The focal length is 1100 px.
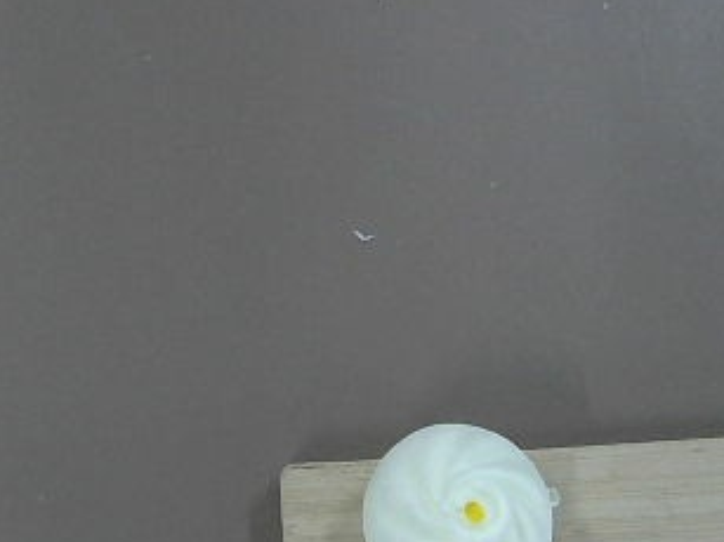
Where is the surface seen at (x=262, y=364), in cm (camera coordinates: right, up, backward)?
(-3.4, -3.2, -37.9)

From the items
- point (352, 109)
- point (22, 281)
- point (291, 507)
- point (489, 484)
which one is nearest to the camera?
point (489, 484)

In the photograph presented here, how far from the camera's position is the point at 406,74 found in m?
0.415

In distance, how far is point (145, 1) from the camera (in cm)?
41.2

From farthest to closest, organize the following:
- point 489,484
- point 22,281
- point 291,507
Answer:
point 22,281, point 291,507, point 489,484

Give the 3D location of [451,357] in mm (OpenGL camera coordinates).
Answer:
(32, -31, -388)

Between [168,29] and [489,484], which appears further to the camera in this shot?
[168,29]

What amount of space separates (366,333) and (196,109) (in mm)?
103

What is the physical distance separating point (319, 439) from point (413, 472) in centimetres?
5.6

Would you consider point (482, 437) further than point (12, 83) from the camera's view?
No

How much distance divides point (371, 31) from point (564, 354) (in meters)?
0.140

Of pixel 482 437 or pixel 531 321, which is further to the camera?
pixel 531 321

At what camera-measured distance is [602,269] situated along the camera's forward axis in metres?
0.405

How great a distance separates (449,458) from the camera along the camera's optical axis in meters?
0.329

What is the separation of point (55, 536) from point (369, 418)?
4.44 inches

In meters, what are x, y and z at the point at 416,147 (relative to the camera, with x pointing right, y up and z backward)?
(0.020, 0.045, -0.407)

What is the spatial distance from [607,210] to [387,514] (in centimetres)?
15.2

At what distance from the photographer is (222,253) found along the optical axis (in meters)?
0.389

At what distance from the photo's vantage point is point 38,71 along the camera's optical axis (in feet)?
1.313

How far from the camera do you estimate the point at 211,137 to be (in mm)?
400

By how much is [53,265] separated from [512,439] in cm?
17.2

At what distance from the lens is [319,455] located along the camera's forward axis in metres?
0.373

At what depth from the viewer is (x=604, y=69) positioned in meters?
0.423
